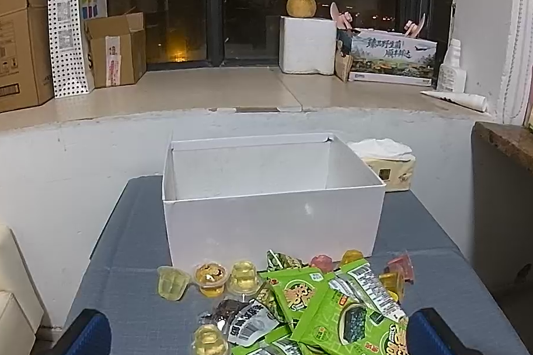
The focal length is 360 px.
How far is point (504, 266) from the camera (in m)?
1.107
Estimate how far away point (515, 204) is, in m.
0.958
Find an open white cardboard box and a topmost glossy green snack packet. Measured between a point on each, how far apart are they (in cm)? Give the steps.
Open white cardboard box: pixel (268, 212), depth ≈ 44.0 cm
Topmost glossy green snack packet: pixel (356, 331), depth ≈ 34.4 cm
Gap across the image ≈ 15.0 cm
Depth gap = 44.0 - 34.4 = 9.6 cm
Straight-line distance = √(gap across the image² + depth gap²) = √(15.0² + 9.6²) = 17.8 cm
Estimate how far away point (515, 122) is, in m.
0.802
